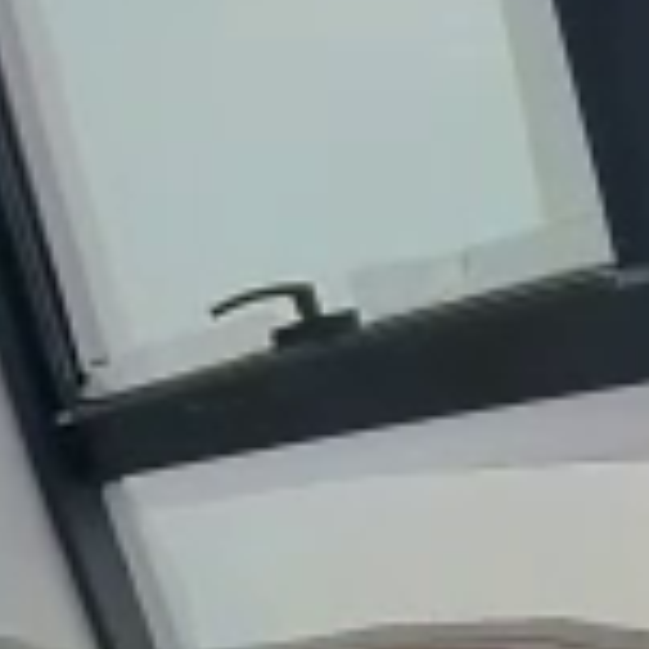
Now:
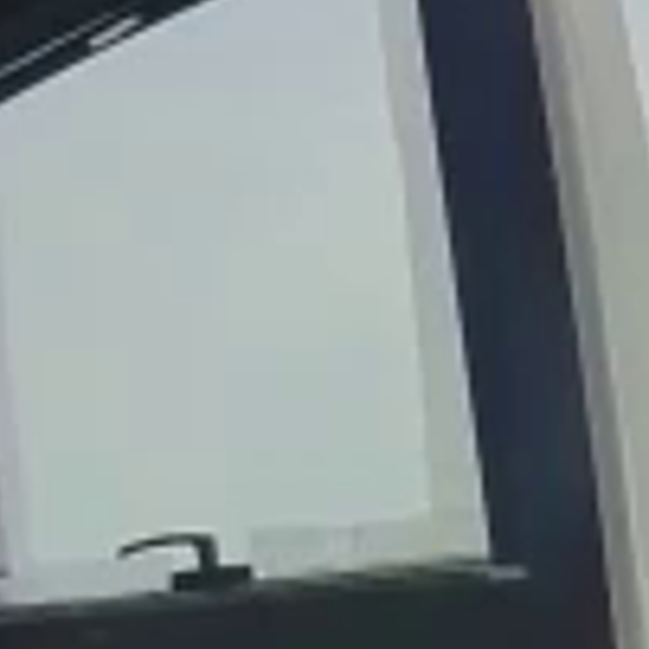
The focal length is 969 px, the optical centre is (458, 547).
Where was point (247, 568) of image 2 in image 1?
[352, 313]
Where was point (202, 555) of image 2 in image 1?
[302, 306]
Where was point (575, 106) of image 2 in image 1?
out of view
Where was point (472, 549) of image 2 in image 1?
[593, 257]
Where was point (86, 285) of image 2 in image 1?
[142, 41]
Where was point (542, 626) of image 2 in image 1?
out of view
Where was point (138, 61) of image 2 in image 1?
out of view
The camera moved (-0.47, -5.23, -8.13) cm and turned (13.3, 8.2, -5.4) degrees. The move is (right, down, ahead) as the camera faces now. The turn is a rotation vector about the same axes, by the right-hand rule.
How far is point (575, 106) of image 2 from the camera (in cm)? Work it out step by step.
Same point in image 1: out of view, so can't triangulate
Depth ≈ 88.1 cm
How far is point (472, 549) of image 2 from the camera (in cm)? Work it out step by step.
Same point in image 1: (593, 257)
Lens distortion: too large to triangulate
Depth ≈ 101.4 cm
